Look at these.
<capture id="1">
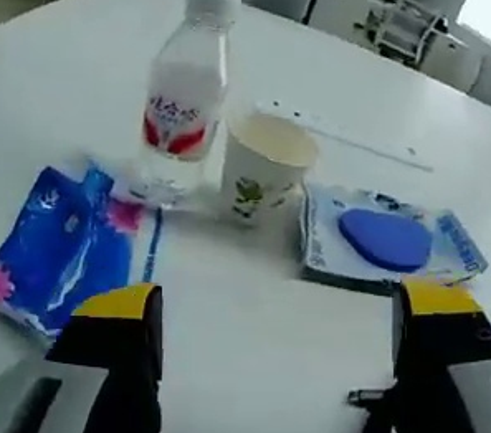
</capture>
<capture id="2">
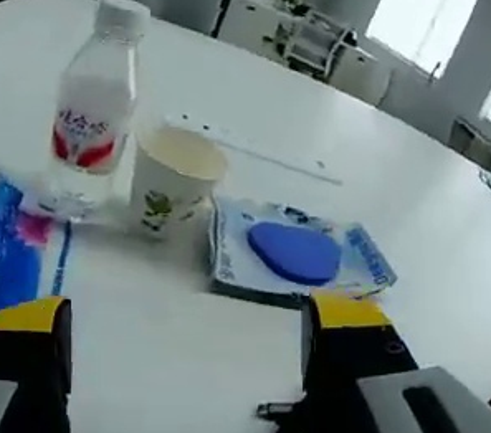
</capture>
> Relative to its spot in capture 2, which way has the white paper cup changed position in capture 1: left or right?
Right.
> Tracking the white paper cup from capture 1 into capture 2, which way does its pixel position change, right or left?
Left.
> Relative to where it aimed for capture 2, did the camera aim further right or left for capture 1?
Left.
